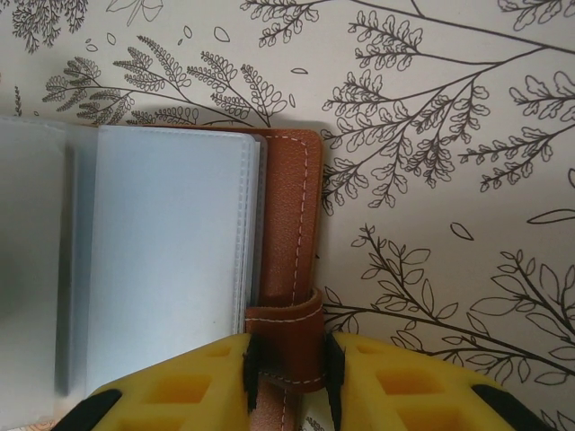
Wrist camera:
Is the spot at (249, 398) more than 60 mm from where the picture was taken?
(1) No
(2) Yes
2

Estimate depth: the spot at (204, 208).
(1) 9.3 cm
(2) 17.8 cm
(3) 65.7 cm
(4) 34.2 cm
1

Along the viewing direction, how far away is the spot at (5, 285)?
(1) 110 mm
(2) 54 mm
1

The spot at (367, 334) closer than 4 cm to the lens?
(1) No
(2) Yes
1

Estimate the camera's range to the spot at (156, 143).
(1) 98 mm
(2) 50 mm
1

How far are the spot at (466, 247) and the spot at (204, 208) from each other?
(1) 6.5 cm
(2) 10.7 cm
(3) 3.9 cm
1

